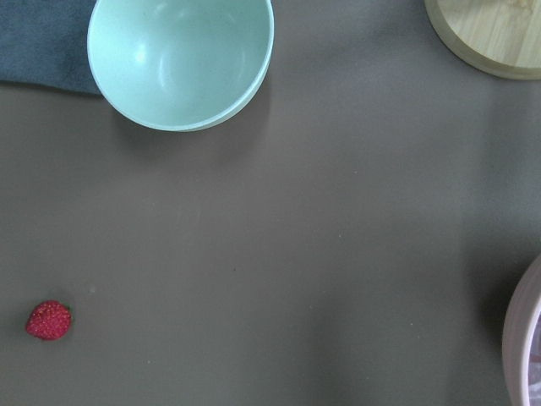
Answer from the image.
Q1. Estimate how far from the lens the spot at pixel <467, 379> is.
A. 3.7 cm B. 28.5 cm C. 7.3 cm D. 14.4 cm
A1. B. 28.5 cm

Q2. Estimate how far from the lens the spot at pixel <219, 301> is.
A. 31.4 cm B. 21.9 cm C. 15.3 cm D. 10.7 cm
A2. A. 31.4 cm

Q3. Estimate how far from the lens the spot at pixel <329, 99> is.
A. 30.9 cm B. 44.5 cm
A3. A. 30.9 cm

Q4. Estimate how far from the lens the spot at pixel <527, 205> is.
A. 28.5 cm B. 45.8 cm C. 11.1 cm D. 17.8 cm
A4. A. 28.5 cm

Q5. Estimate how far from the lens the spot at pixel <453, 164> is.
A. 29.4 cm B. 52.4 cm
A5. A. 29.4 cm

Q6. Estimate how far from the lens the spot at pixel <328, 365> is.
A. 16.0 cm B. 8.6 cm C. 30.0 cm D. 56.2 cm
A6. C. 30.0 cm

